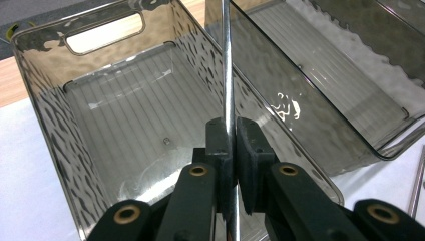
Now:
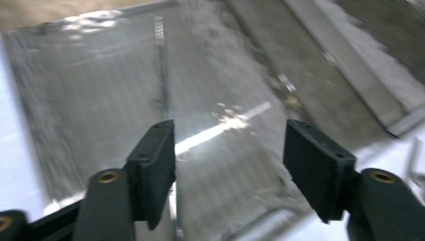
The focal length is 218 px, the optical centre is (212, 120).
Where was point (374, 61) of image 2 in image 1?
[372, 71]
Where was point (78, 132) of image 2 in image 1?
[103, 175]
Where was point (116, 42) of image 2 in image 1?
[128, 90]
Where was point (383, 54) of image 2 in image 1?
[379, 65]
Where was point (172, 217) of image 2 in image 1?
out of view
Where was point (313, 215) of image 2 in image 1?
hidden
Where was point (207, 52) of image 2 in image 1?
[209, 87]
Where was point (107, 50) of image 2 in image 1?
[121, 98]
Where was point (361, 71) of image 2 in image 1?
[360, 83]
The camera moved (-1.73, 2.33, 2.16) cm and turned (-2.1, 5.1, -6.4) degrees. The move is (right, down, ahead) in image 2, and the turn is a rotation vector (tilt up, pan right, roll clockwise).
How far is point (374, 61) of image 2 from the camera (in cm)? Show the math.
Same point in image 1: (372, 71)
Lens distortion: small
Corrected for the turn = (372, 71) rotated by (2.1, -5.1, 6.4) degrees = (349, 82)
Parallax in x = 349 - 374 = -25 px
Pixels from centre = 349 - 212 = 137 px
Depth = (focal length * move right - pixels from centre * move ahead) / parallax = (218 * (-1.73) - 137 * 2.16) / (-25) = (-377.14 - 295.92) / (-25) = -673.06 / (-25) = 26.9 cm
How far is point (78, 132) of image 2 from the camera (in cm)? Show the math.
Same point in image 1: (103, 175)
Lens distortion: small
Corrected for the turn = (103, 175) rotated by (2.1, -5.1, 6.4) degrees = (73, 155)
Parallax in y = 155 - 132 = 23 px
Pixels from centre = 155 - 120 = 35 px
Depth = (focal length * move down - pixels from centre * move ahead) / parallax = (218 * 2.33 - 35 * 2.16) / 23 = (507.94 - 75.6) / 23 = 432.34 / 23 = 18.8 cm
